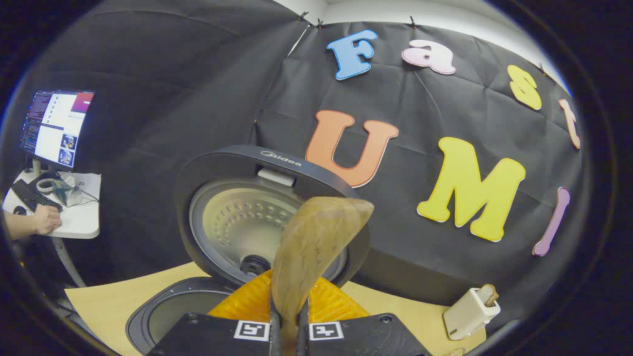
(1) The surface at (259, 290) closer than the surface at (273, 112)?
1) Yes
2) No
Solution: 1
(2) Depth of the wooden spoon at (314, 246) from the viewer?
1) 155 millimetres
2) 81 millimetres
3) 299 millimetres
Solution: 2
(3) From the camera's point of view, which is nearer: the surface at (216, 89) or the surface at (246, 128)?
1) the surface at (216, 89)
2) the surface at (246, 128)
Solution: 1
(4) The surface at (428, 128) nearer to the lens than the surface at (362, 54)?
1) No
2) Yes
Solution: 2
